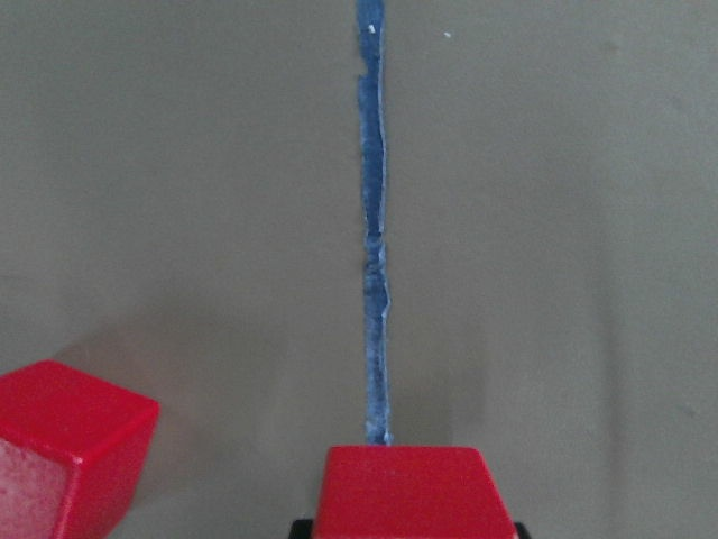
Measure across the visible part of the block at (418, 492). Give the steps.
Actual size ≈ 4.7 cm
Endpoints: (321, 492), (497, 492)
Size in pixels = 497 − 321 = 176 px
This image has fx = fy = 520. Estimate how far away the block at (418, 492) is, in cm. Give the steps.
Depth = focal length × actual size / size in pixels = 520 × 4.7 / 176 = 13.9 cm
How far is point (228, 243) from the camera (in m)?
0.188
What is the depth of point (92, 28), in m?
0.187
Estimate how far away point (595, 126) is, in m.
0.174
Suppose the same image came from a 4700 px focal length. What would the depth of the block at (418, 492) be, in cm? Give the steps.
Depth = focal length × actual size / size in pixels = 4700 × 4.7 / 176 = 125.5 cm
